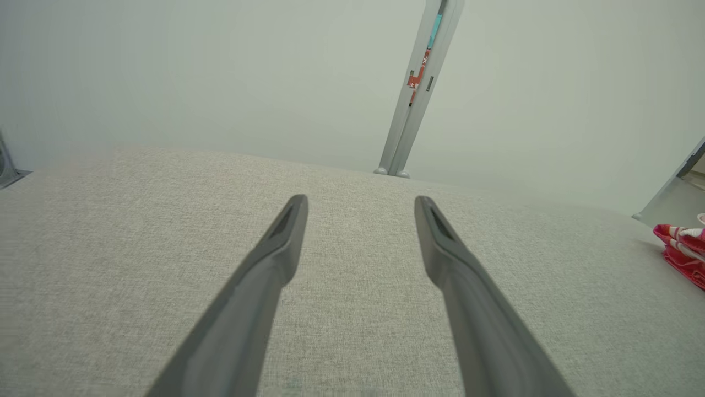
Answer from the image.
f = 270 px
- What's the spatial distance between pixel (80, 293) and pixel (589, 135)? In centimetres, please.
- 108.0 cm
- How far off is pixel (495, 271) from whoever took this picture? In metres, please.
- 0.280 m
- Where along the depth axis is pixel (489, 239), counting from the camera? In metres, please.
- 0.328 m
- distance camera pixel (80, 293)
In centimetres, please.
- 17.6 cm
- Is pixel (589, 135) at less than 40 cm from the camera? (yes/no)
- no
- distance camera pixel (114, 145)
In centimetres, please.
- 37.6 cm
